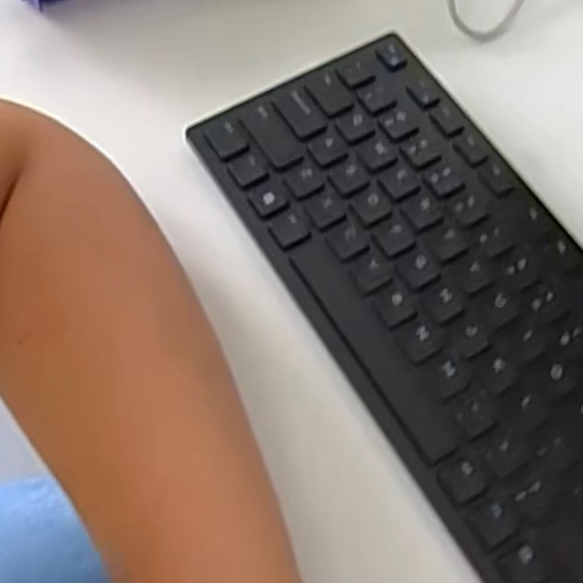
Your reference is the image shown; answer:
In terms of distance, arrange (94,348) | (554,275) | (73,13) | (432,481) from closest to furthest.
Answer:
(94,348), (432,481), (554,275), (73,13)

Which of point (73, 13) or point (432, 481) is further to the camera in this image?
point (73, 13)

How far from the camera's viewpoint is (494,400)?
345 mm

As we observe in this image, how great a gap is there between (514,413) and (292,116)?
0.178m

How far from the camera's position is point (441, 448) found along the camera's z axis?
335 mm

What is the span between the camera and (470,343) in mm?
355

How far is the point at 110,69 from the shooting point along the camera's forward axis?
490 mm

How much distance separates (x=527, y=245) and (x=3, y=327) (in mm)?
228

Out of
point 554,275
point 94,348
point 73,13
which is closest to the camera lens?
point 94,348

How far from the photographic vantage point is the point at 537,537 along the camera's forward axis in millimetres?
321

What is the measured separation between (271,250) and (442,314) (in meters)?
0.082

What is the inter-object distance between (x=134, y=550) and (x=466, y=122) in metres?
0.255

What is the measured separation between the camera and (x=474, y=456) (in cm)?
33.3

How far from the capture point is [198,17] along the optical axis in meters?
0.479

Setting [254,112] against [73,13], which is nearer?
[254,112]

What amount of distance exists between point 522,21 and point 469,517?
0.953 ft

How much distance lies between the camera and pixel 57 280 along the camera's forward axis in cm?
29.6

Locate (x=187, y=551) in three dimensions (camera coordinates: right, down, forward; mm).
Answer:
(-34, 85, 269)

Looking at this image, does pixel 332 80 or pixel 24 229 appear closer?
pixel 24 229

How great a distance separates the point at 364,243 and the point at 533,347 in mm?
86

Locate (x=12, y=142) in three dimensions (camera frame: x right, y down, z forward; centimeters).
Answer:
(-10.8, -5.8, 31.5)

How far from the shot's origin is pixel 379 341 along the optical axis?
35.7 centimetres

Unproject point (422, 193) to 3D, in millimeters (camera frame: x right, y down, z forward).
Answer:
(62, -46, 387)
